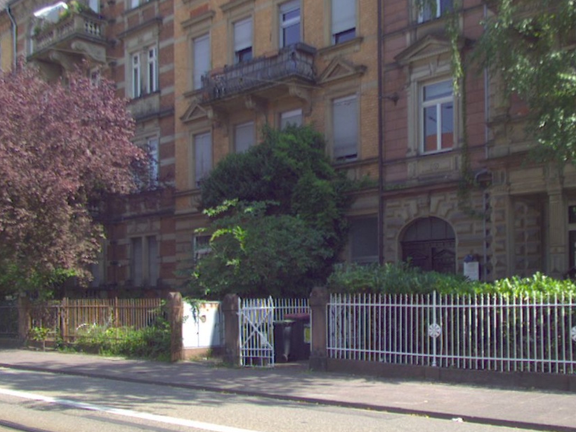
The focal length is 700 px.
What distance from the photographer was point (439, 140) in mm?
19282

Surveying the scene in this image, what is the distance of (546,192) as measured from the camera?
16.7 m

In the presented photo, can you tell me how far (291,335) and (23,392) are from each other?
6.53 m

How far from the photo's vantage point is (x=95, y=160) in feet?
68.5

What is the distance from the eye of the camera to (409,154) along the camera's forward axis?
769 inches

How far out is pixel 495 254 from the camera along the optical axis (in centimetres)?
1745

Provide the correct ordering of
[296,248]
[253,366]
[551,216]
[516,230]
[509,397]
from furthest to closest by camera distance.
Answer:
[296,248], [551,216], [516,230], [253,366], [509,397]

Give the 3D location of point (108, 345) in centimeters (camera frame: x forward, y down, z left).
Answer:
(1828, 332, 477)

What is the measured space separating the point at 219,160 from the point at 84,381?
11.0 metres

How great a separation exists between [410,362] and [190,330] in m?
6.59

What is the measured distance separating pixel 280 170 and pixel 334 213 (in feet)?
6.34

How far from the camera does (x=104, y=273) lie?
28891 millimetres

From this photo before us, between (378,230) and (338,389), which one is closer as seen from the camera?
(338,389)

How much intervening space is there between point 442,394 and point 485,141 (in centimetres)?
952

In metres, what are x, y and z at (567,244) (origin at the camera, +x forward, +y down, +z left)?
(14.80, 0.59, -5.86)

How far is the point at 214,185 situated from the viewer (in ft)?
71.9

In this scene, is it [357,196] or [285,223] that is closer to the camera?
[285,223]

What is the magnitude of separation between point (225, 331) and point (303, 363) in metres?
3.65

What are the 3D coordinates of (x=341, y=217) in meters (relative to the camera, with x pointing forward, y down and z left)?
(20.75, 0.07, -1.56)

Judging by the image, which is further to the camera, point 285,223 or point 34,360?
point 285,223

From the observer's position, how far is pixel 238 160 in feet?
70.4

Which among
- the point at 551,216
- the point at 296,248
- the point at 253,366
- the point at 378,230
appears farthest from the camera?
the point at 378,230

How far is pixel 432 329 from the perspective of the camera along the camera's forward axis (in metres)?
12.1
